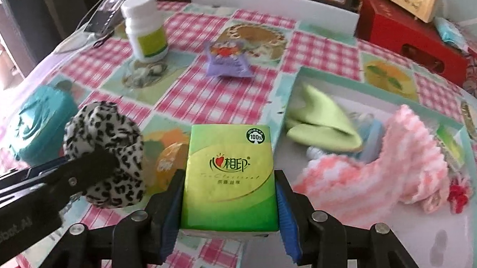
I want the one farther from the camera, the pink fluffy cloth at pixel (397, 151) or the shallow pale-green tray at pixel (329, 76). The shallow pale-green tray
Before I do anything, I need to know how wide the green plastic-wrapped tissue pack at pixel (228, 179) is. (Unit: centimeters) About 4.4 centimeters
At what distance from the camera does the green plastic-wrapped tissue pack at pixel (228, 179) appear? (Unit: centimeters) About 10.2 centimeters
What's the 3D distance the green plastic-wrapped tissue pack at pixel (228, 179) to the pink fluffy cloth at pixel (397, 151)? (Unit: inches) About 6.5 inches
